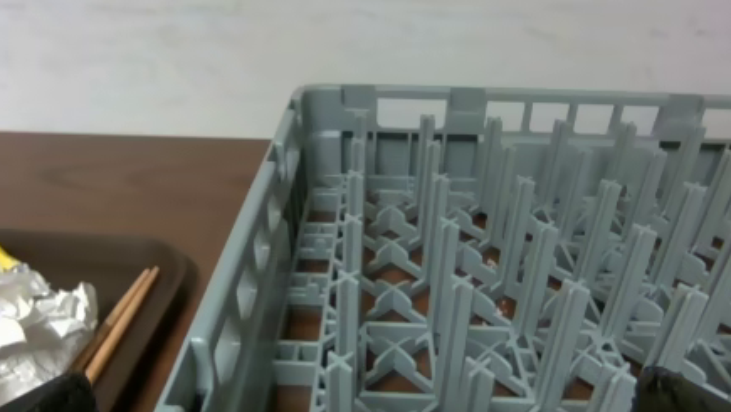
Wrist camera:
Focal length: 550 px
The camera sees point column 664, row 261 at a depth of 374 mm.
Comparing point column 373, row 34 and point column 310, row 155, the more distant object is point column 373, row 34.
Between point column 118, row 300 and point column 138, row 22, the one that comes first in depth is point column 118, row 300.
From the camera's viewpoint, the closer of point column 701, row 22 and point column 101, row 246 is point column 101, row 246.
